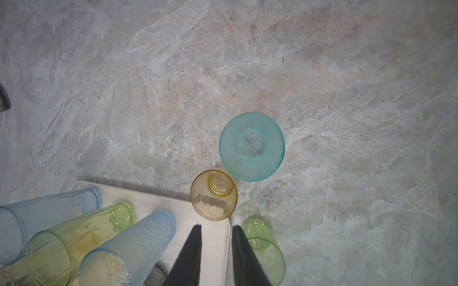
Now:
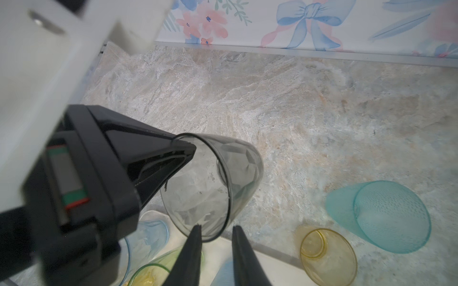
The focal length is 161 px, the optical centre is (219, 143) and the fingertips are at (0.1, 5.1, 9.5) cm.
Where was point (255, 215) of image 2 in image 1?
[174, 167]
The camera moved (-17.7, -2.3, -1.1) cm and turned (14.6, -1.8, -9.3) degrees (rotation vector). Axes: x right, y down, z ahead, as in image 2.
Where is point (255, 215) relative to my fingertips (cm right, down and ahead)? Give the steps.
Same point in image 1: (174, 167)
Lens distortion: small
Without the rotation = (174, 167) rotated by (-14.6, 1.8, 9.3) degrees = (170, 203)
Parallax in x = 170 - 255 = -85 px
Pixels from centre = 170 - 219 = -49 px
Depth = (focal length · move right - pixels from centre · move ahead) / parallax = (161 · (-17.7) - (-49) · (-1.1)) / (-85) = (-2849.7 - 53.9) / (-85) = -2903.6 / (-85) = 34.2 cm
Right of the camera ≈ 7.8 cm
Down from the camera ≈ 14.4 cm
Offset = (right, down, depth) - fingertips = (7.8, 14.4, 34.2) - (0.1, 5.1, 9.5) = (7.7, 9.3, 24.7) cm
Between the fingers? no
